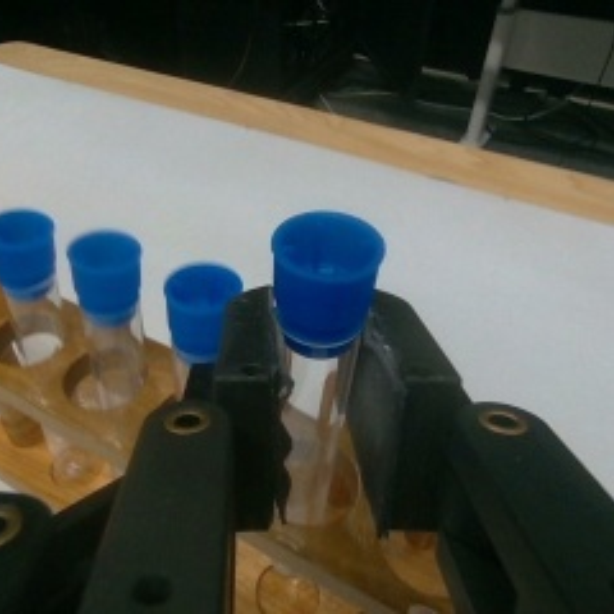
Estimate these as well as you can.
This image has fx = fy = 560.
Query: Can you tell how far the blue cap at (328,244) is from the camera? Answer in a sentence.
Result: It's 7.7cm away.
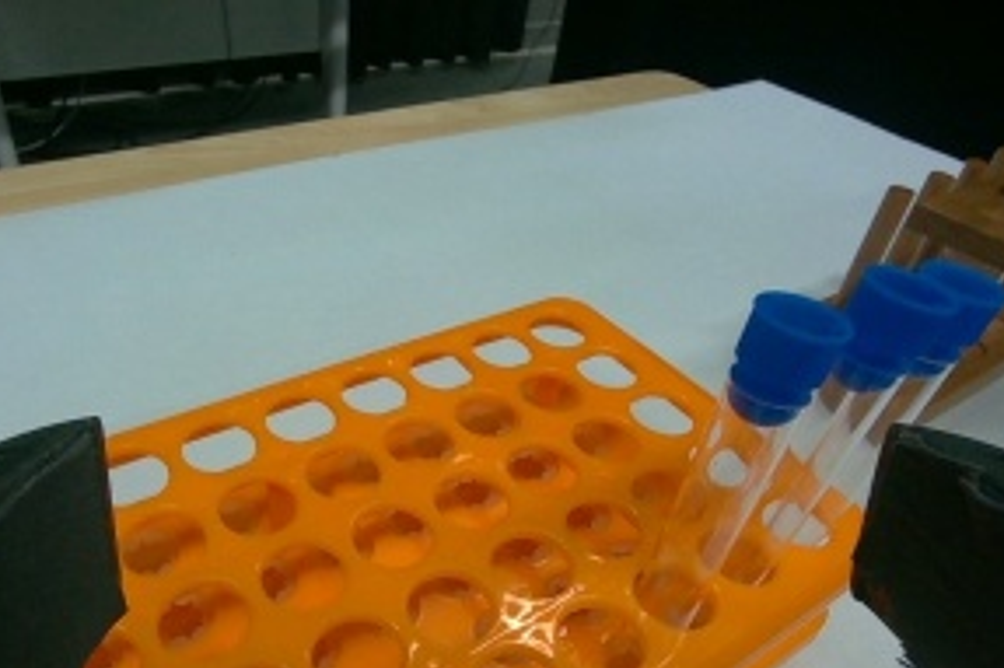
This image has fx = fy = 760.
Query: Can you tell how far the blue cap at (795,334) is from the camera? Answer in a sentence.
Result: It's 12.3cm away.
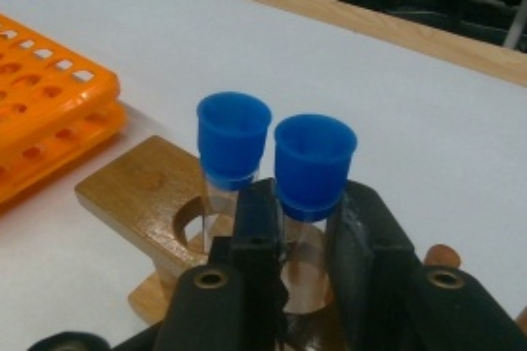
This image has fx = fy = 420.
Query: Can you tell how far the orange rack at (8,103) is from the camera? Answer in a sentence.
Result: It's 23.0cm away.
